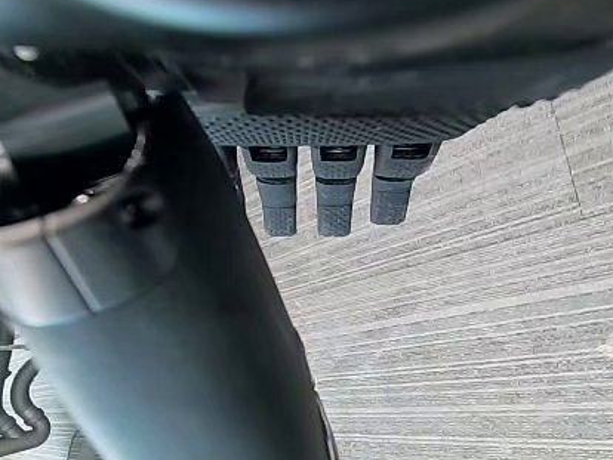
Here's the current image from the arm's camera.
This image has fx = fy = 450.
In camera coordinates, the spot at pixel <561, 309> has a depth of 54.2 cm.
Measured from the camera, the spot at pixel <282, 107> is 6.9 cm away.
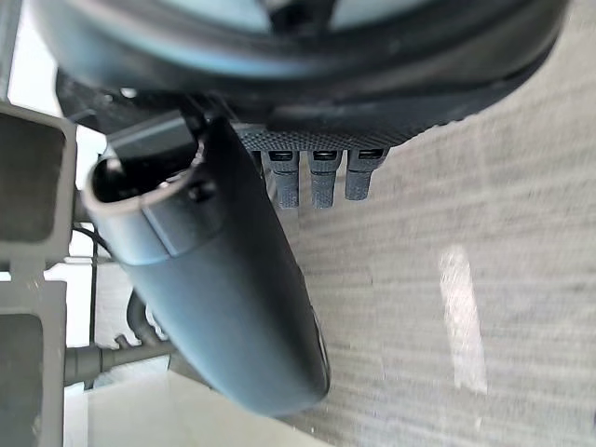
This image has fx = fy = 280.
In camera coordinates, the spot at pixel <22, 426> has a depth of 39.3 cm.
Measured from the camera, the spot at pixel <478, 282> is 54.4 cm away.
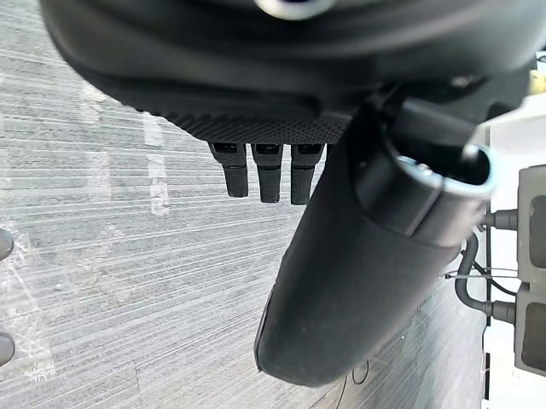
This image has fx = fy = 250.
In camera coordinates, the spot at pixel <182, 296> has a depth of 61.7 cm.
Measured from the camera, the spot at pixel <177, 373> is 61.2 cm away.
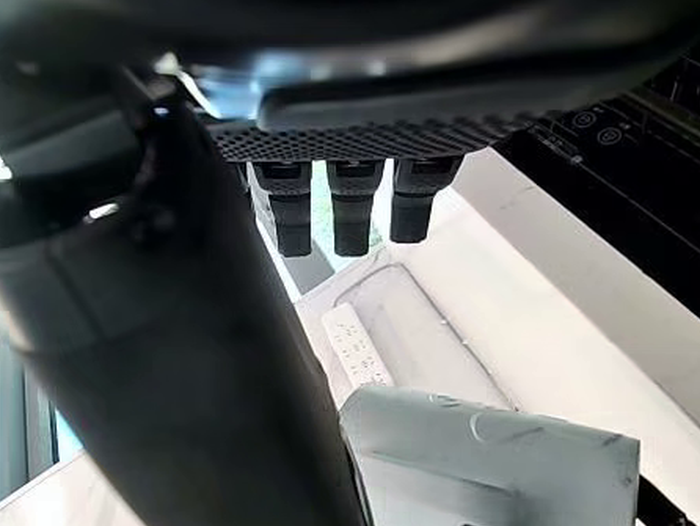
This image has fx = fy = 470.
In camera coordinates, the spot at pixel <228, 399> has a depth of 5.6 cm.
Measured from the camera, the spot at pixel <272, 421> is 6.0 cm away.
